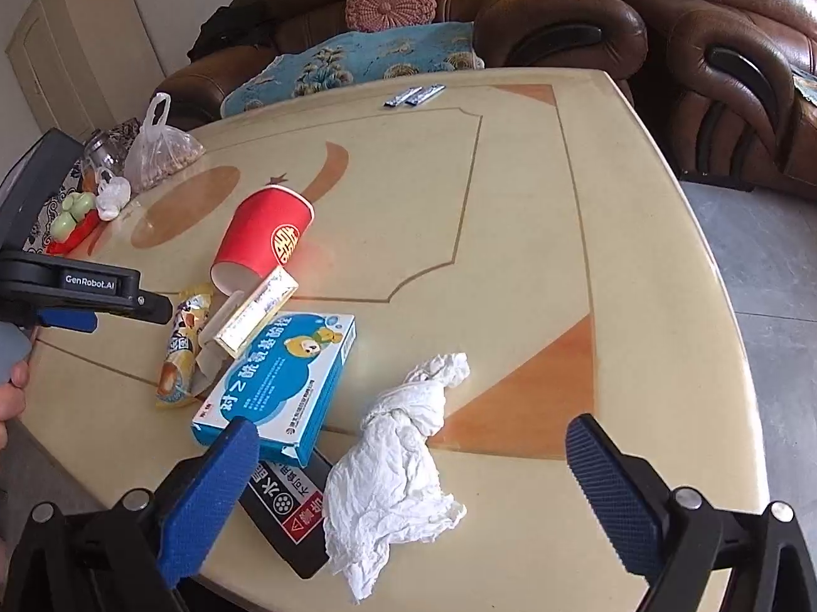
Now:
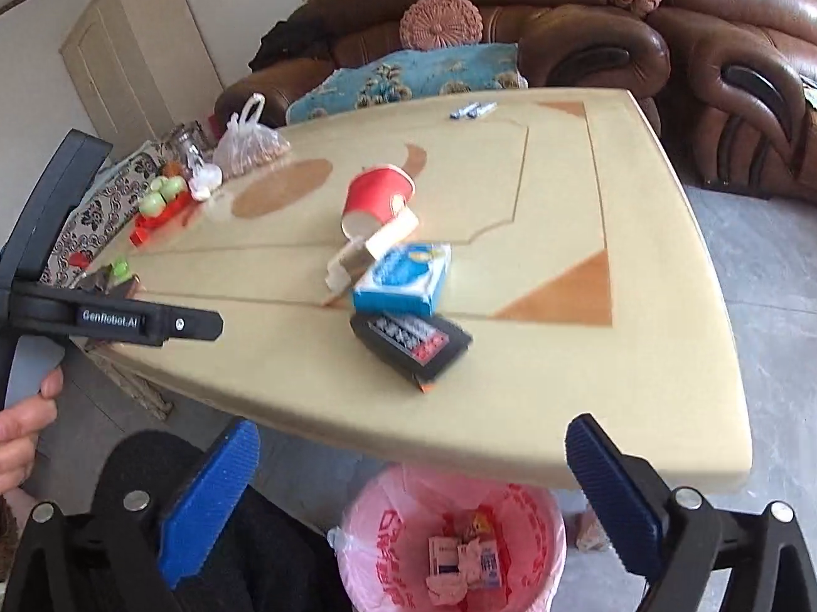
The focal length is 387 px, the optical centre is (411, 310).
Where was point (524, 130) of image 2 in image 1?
[476, 122]
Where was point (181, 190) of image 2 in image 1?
[90, 209]
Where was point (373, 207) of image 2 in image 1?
[249, 253]
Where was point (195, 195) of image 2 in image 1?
[102, 215]
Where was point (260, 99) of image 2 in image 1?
[165, 98]
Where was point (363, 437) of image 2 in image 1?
[245, 600]
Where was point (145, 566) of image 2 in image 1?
on the gripper
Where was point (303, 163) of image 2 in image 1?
[212, 172]
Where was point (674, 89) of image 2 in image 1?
[649, 71]
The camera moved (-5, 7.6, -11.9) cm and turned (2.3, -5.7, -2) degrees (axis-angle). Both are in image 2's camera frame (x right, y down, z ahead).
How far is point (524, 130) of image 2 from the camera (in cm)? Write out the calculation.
Same point in image 1: (476, 122)
Lens distortion: too large to triangulate
Estimated depth ~ 56.0 cm
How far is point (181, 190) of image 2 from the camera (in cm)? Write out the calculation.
Same point in image 1: (90, 209)
Lens distortion: too large to triangulate
Estimated depth ~ 75.2 cm
